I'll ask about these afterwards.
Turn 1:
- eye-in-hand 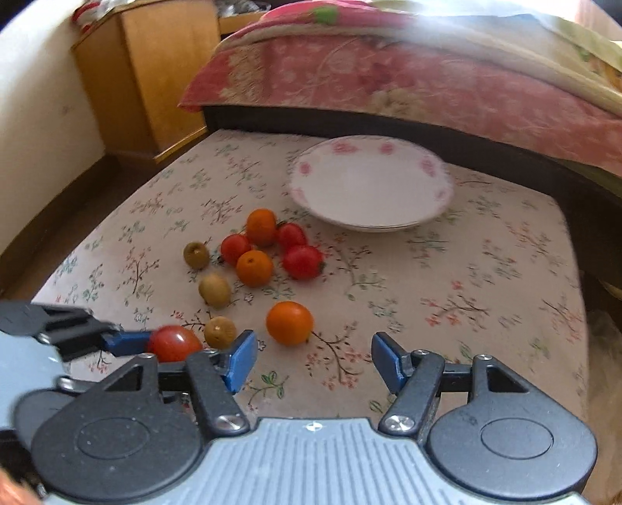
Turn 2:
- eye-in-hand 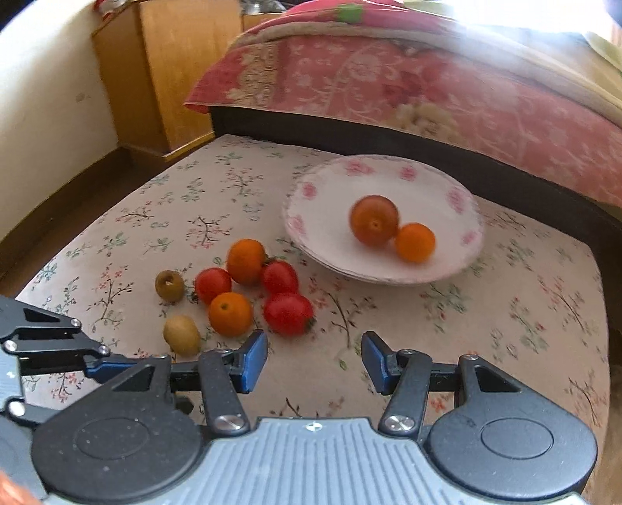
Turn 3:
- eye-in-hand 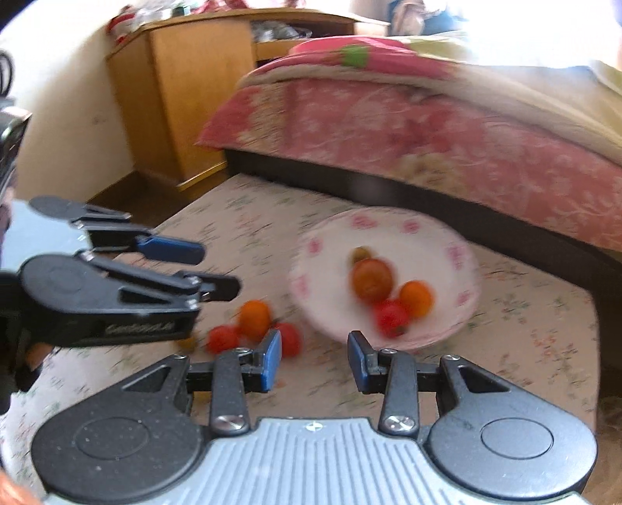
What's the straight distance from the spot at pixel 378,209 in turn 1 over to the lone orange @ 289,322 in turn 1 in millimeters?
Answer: 166mm
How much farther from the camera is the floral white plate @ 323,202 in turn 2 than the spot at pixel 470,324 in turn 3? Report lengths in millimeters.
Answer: 43mm
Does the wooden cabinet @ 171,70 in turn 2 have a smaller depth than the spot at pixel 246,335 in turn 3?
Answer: no
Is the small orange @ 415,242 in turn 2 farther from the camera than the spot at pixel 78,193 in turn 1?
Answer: no
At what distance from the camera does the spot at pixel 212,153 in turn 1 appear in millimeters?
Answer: 431mm
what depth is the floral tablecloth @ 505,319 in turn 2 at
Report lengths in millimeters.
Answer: 196mm
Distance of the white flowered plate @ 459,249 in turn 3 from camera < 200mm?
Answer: no
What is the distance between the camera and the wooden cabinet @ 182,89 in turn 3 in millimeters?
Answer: 651mm
